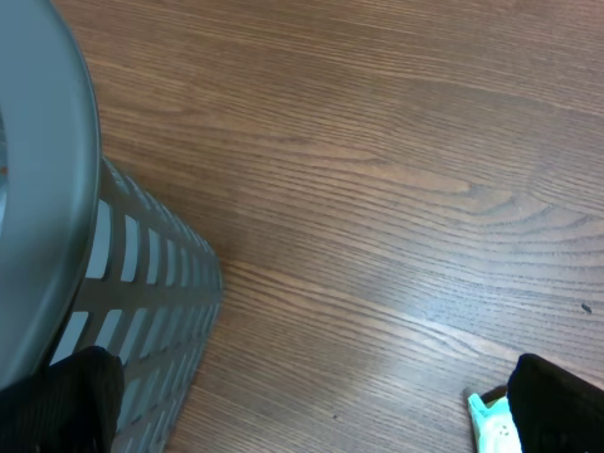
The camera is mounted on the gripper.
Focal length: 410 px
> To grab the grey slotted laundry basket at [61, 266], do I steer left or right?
Left
